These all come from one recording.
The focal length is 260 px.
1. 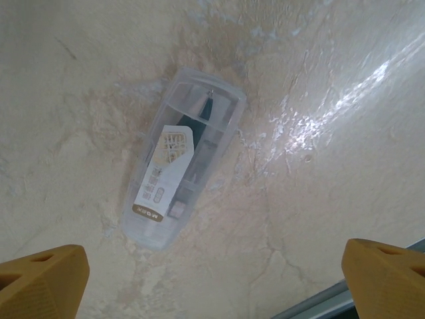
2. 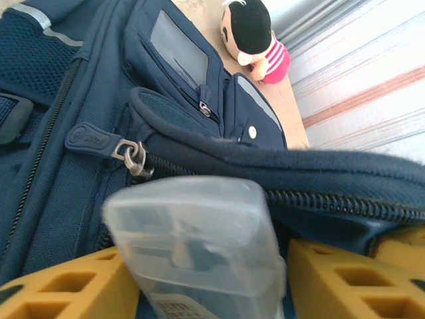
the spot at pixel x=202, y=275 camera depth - 2.6 inches.
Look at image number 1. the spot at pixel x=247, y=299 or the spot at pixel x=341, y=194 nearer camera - The spot at pixel x=341, y=194.
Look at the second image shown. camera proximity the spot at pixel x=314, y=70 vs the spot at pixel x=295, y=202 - The spot at pixel x=295, y=202.
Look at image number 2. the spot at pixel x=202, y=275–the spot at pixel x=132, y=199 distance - 1.0 inches.
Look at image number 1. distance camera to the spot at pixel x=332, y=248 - 7.9 inches.
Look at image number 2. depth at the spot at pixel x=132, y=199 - 2.5 inches.
